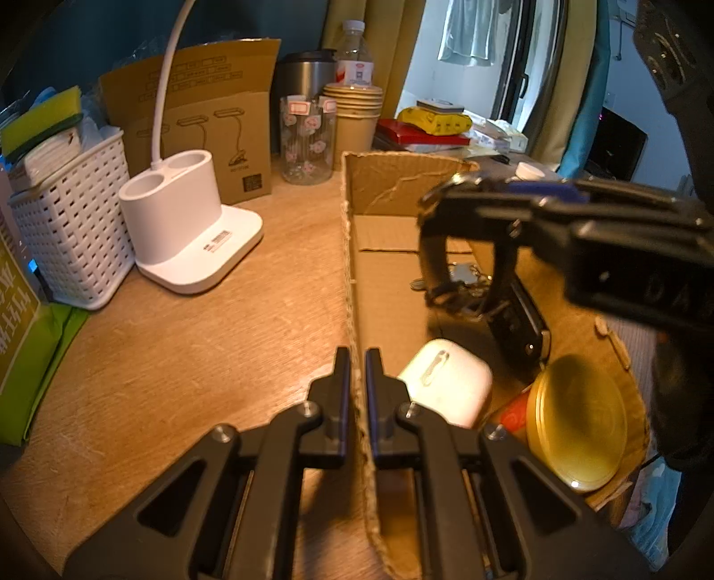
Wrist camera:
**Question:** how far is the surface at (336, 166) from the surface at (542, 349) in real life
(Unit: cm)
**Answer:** 31.8 centimetres

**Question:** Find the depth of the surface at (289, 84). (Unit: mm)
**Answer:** 277 millimetres

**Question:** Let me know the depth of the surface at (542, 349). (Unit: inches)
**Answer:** 5.0 inches

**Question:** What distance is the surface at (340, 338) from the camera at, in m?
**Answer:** 0.165 metres

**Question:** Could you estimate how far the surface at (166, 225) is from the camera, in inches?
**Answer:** 6.5 inches

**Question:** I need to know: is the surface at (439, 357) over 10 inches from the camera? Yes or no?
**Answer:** no

